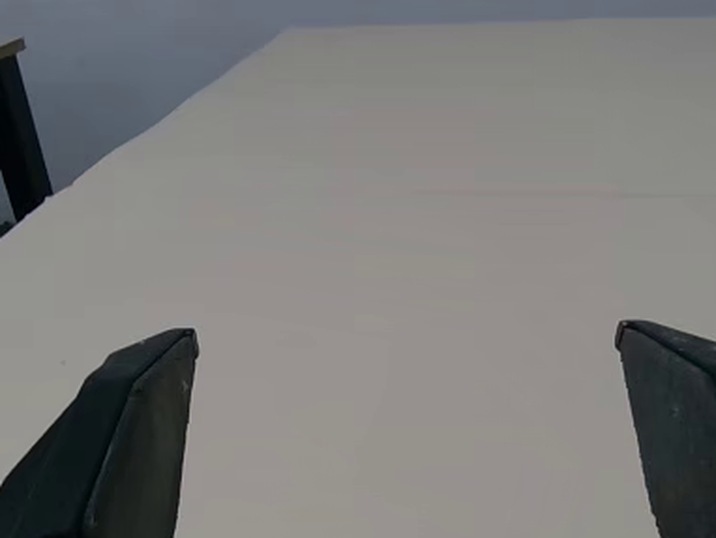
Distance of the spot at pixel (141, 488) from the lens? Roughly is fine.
Roughly 92 millimeters.
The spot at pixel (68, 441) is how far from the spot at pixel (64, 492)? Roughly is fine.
Roughly 9 millimeters.
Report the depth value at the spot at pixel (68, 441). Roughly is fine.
Roughly 86 millimeters.
